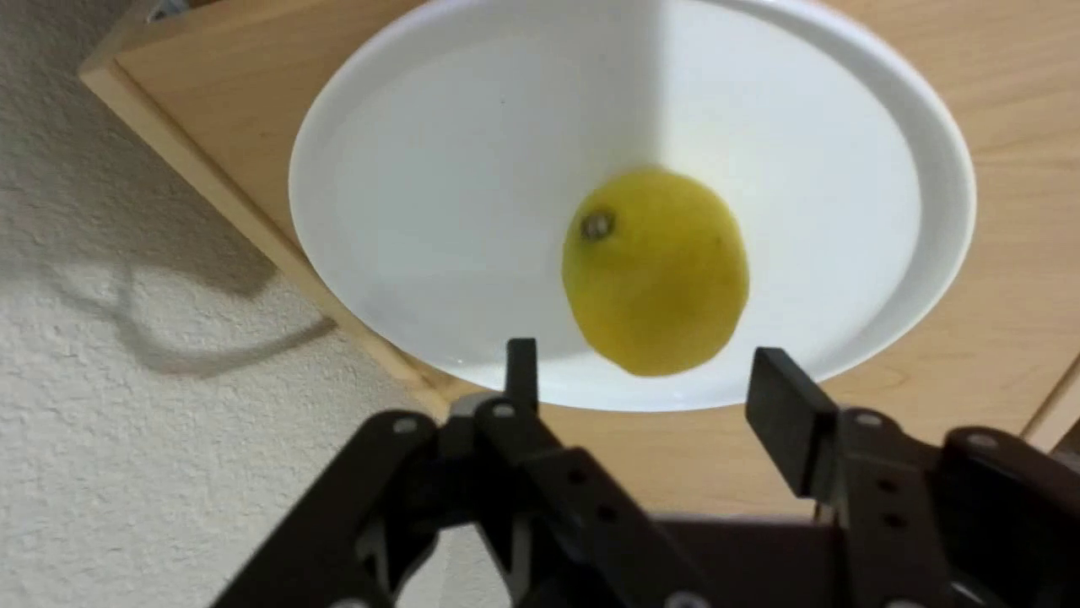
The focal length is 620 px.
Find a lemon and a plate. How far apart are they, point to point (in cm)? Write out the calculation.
Lemon: at (654, 256), depth ≈ 20.3 cm
Plate: at (504, 100), depth ≈ 20.6 cm
Gap across the image ≈ 7.2 cm
Depth gap = 20.6 - 20.3 = 0.3 cm
Distance = √(gap across the image² + depth gap²) = √(7.2² + 0.3²) = 7.2 cm
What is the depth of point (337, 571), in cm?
8.1
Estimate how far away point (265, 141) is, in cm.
25.2
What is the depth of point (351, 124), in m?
0.227
